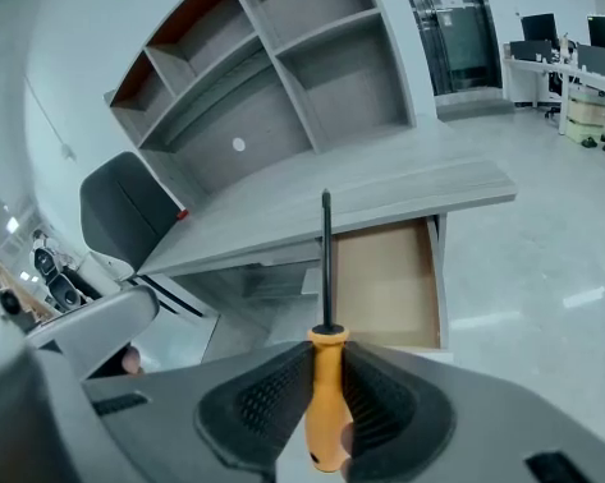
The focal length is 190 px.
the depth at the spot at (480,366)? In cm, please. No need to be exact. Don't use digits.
Forty-six centimetres.

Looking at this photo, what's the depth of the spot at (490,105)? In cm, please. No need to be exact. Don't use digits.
One hundred sixty-three centimetres.

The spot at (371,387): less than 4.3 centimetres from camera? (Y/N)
N.

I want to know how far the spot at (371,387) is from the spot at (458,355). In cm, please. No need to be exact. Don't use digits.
Eighty-three centimetres.

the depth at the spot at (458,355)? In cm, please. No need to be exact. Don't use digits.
Fifty-three centimetres.

